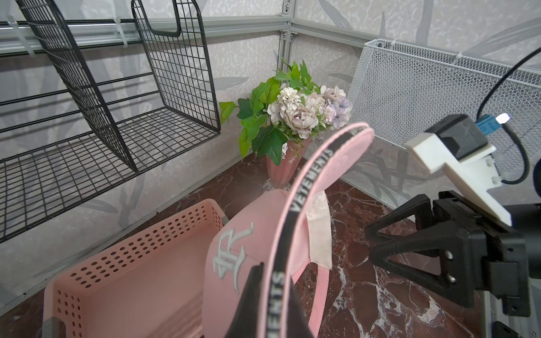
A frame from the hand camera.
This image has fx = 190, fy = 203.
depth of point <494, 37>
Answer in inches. It's 14.7 in away.
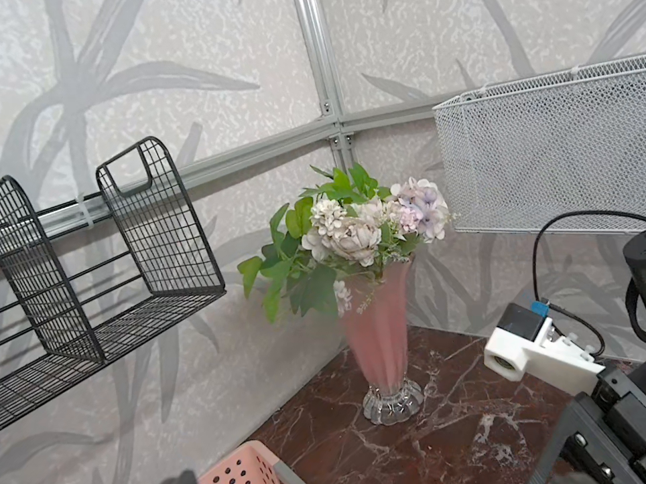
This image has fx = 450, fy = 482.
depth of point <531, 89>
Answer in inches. It's 23.5 in away.
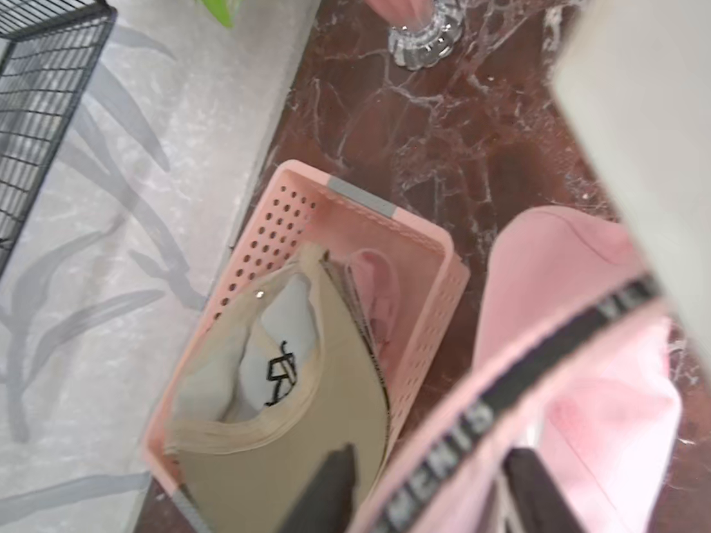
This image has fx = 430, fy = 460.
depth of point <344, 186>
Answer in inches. It's 15.7 in away.
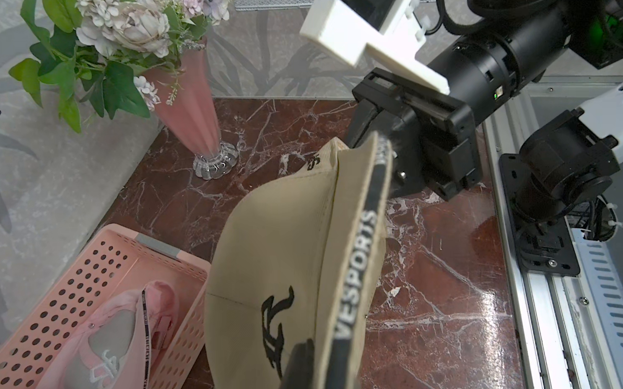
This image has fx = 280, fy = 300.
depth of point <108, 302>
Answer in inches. It's 17.0 in away.
